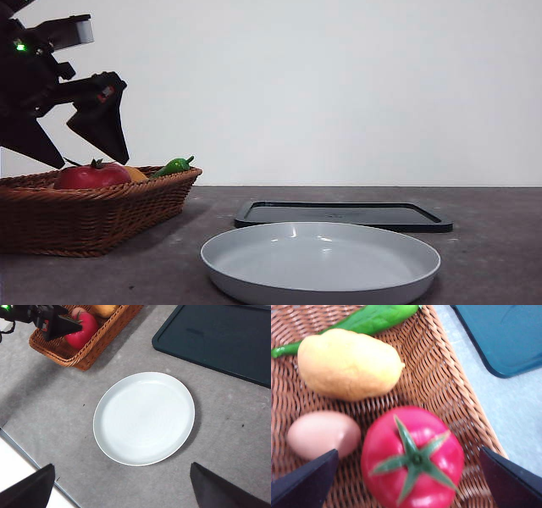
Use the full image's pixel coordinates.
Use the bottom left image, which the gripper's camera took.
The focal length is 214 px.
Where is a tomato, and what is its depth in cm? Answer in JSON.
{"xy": [83, 326], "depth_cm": 46.2}
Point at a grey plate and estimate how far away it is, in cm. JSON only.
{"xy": [143, 417], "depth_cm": 39.3}
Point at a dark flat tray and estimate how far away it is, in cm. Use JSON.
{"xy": [219, 338], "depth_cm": 41.1}
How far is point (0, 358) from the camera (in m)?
0.652
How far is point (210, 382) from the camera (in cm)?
38.2
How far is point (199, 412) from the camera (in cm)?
36.4
